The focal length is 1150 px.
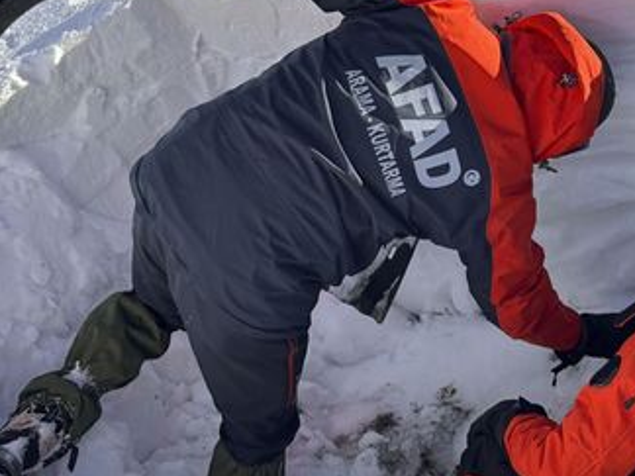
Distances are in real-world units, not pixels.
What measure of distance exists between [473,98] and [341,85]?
272 mm

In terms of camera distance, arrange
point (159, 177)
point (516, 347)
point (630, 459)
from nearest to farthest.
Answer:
1. point (630, 459)
2. point (159, 177)
3. point (516, 347)

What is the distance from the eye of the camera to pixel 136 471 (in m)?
2.74

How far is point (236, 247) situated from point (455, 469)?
728 mm

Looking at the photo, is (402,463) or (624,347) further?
(402,463)

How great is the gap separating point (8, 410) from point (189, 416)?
456mm

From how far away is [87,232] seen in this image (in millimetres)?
3192

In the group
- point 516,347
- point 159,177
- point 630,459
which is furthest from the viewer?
point 516,347

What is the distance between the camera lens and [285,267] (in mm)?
2365

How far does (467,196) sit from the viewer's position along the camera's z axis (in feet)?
7.41

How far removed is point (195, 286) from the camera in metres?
2.42

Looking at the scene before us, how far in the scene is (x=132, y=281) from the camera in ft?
9.62

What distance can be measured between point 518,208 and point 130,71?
4.72ft

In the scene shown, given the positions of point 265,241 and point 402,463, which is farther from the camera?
point 402,463

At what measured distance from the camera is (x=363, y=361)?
3.17 metres

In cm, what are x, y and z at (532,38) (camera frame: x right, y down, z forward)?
(44, -41, 237)

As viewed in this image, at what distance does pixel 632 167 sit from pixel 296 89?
0.96m

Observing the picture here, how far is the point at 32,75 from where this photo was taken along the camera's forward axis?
3147 mm

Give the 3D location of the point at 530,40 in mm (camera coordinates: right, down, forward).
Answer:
(439, -409, 2361)

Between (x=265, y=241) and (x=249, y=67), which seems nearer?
(x=265, y=241)

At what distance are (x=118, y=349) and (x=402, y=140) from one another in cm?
90

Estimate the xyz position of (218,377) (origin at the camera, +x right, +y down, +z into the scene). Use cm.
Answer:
(-21, 30, 247)

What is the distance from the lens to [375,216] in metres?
2.35
